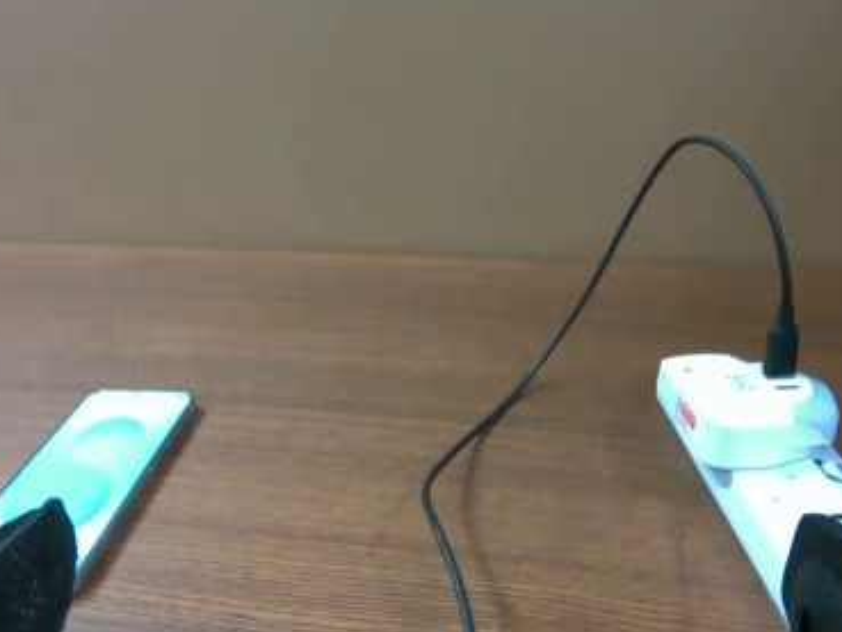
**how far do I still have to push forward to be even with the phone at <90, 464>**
Approximately 242 millimeters.

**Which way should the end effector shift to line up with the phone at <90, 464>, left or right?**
Left.

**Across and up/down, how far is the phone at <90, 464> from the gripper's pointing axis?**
Left by 183 millimeters, down by 182 millimeters.

